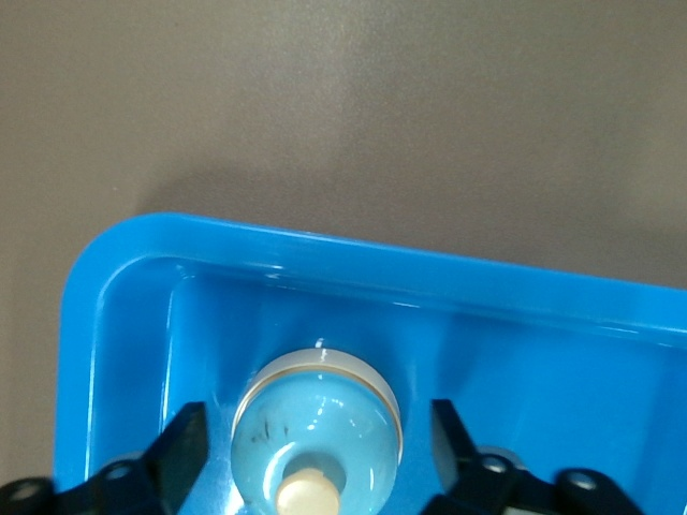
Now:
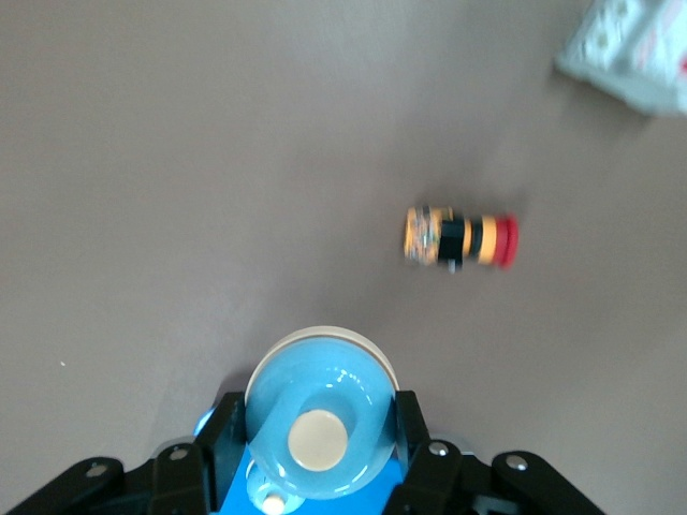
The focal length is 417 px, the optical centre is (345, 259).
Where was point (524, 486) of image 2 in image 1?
on the gripper
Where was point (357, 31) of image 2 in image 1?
out of view
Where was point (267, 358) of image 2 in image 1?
moved
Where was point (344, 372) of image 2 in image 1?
moved
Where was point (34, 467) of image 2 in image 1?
out of view
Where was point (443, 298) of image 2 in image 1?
out of view
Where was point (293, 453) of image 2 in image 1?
moved
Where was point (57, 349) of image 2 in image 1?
out of view
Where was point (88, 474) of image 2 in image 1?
on the gripper
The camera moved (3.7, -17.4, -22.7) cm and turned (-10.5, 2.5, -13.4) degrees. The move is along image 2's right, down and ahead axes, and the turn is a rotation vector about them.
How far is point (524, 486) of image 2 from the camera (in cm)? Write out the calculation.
In image 1: it moves with the camera, so can't triangulate
Estimated depth ~ 9.6 cm
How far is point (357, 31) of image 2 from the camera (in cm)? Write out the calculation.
In image 1: out of view, so can't triangulate
Estimated depth ~ 27.3 cm
